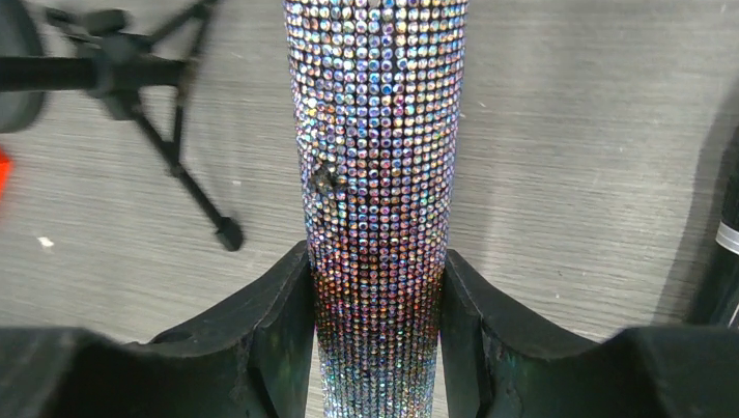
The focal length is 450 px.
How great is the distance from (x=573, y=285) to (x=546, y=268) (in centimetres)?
1.7

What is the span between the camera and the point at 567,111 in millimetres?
214

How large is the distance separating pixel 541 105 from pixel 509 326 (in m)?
0.168

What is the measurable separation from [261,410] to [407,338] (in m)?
0.052

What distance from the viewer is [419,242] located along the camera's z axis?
10.5 cm

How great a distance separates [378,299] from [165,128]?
243 mm

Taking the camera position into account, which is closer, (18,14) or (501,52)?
(501,52)

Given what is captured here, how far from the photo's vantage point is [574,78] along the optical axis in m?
0.209

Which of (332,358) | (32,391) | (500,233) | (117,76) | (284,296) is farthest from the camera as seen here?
(500,233)

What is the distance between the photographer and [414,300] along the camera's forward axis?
111 millimetres

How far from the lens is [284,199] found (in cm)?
28.1

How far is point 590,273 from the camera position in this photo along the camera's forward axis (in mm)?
231

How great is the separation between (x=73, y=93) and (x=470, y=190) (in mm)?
278

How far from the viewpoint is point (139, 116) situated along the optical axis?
230mm

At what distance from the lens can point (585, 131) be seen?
214 mm

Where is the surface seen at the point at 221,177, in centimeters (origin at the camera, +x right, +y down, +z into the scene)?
(-9.5, -2.0, 29.2)

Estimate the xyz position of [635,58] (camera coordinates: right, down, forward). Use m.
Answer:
(0.122, -0.069, 0.198)

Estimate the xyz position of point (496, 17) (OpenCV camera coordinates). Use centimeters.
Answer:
(6.2, -9.3, 21.3)

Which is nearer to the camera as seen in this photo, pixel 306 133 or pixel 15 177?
pixel 306 133

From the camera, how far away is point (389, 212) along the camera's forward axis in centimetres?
9.8

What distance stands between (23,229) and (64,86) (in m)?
0.243

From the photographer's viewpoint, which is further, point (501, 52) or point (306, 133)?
point (501, 52)

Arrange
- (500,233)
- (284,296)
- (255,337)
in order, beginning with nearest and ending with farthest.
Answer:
(255,337)
(284,296)
(500,233)
